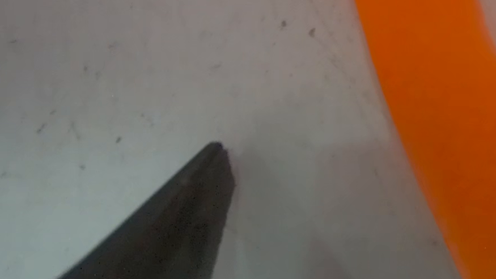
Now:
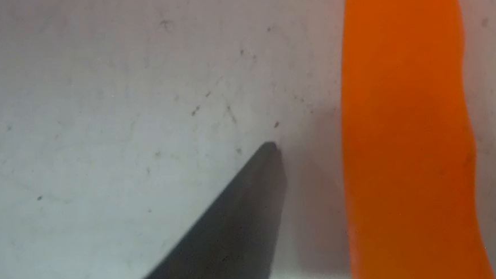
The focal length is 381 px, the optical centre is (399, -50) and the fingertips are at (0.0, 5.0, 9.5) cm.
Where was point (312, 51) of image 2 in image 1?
[152, 66]
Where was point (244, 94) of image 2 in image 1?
[87, 110]
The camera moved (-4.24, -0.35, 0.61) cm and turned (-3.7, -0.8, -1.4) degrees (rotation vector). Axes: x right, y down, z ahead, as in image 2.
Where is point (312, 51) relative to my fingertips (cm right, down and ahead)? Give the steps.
In image 1: (152, 66)
Lens distortion: small
With the camera's turn undone = (152, 66) rotated by (3.7, 0.8, 1.4) degrees = (161, 33)
Shift in x = 161 - 312 = -151 px
Pixels from centre = 161 - 399 = -238 px
Depth = (focal length × move right - pixels from centre × move ahead) / shift = (381 × (-4.24) - (-238) × 0.61) / (-151) = (-1615.44 - (-145.18)) / (-151) = -1470.26 / (-151) = 9.7 cm
Right of the camera = (x - centre x) × depth / focal length = (312 - 399) × 9.7 / 381 = -2.2 cm
Down from the camera = (y - centre y) × depth / focal length = (51 - (-50)) × 9.7 / 381 = 2.6 cm
Offset = (right, down, depth) - fingertips = (-2.2, 2.6, 9.7) - (0.0, 5.0, 9.5) = (-2.2, -2.4, 0.2) cm
If I closed now, would that point be between the fingertips? no
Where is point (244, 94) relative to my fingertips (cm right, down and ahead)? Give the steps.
In image 1: (87, 110)
Lens distortion: small
With the camera's turn undone = (87, 110) rotated by (3.7, 0.8, 1.4) degrees = (100, 73)
Shift in x = 100 - 244 = -144 px
Pixels from centre = 100 - 399 = -299 px
Depth = (focal length × move right - pixels from centre × move ahead) / shift = (381 × (-4.24) - (-299) × 0.61) / (-144) = (-1615.44 - (-182.39)) / (-144) = -1433.05 / (-144) = 10.0 cm
Right of the camera ≈ -4.1 cm
Down from the camera ≈ 3.6 cm
Offset = (right, down, depth) - fingertips = (-4.1, 3.6, 10.0) - (0.0, 5.0, 9.5) = (-4.1, -1.4, 0.5) cm
If I closed now, would that point be between the fingertips? maybe
